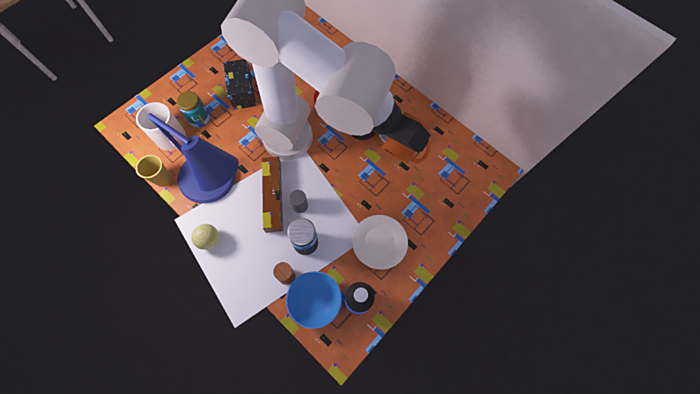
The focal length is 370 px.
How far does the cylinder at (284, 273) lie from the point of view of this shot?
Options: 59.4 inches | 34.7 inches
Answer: 34.7 inches
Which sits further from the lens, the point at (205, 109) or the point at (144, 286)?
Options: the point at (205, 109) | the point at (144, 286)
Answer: the point at (144, 286)
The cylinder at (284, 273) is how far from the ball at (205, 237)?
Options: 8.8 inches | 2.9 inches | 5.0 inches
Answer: 8.8 inches
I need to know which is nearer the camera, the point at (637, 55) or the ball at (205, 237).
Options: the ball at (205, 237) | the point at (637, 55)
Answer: the point at (637, 55)
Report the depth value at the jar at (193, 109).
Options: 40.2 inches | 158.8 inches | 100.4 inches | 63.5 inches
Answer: 40.2 inches
